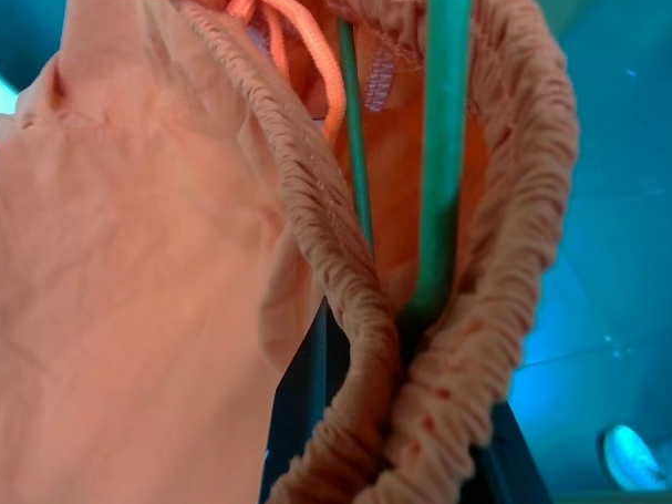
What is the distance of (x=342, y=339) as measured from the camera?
0.218 ft

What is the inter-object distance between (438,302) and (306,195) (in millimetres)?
27

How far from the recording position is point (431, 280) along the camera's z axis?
0.063 metres

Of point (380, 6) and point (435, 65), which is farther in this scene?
point (380, 6)

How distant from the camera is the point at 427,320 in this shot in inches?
2.53

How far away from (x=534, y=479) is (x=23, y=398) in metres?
0.184

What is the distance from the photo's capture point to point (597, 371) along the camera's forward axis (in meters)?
0.940

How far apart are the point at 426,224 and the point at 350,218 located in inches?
0.63

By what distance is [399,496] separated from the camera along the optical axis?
2.20 inches

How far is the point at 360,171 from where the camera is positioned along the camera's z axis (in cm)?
9.3

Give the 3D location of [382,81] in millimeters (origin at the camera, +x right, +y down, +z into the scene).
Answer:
(11, -40, 103)

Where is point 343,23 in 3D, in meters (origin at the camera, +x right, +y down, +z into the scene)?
(0.002, -0.051, 0.098)

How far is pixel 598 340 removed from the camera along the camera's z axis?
3.165 feet

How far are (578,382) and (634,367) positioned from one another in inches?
5.02

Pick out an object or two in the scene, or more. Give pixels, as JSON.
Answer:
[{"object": "thin green wire hanger", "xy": [446, 154]}]

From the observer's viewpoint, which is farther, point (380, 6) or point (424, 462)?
point (380, 6)

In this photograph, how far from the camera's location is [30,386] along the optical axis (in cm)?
16.6
